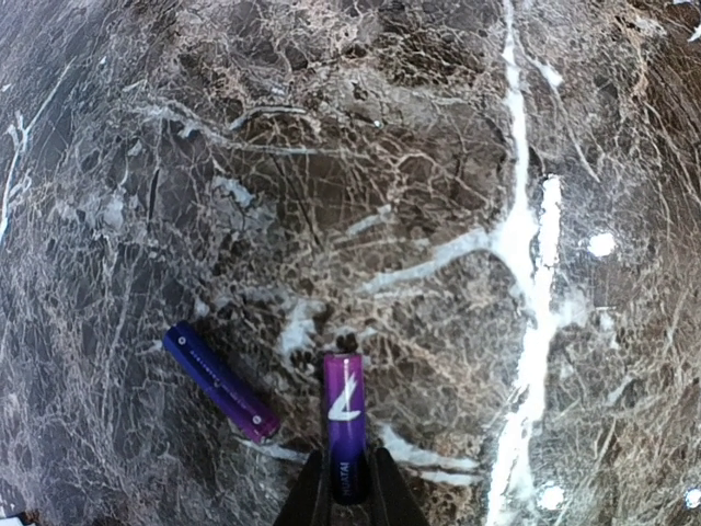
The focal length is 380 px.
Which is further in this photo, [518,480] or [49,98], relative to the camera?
[49,98]

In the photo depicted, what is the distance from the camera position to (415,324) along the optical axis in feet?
0.325

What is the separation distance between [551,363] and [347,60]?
0.363 ft

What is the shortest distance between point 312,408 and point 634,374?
0.099 meters

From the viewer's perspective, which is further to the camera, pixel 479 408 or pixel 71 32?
pixel 71 32

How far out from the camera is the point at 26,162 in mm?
132

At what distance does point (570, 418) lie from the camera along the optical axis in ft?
0.292

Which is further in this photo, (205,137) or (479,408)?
(205,137)

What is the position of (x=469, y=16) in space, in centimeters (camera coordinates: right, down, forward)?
(4.4, -8.5, 10.4)

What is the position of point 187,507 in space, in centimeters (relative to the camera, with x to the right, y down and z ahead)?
(-5.3, 8.5, 10.4)

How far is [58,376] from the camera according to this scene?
4.62 inches

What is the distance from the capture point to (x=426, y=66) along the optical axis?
105mm

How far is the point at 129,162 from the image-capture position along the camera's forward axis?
119mm

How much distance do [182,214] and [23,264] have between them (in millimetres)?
93

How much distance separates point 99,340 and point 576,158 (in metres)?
0.171

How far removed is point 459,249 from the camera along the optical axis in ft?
0.325

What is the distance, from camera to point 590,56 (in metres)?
0.097

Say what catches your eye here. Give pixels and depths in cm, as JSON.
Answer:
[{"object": "purple battery", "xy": [344, 411], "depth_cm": 8.7}]
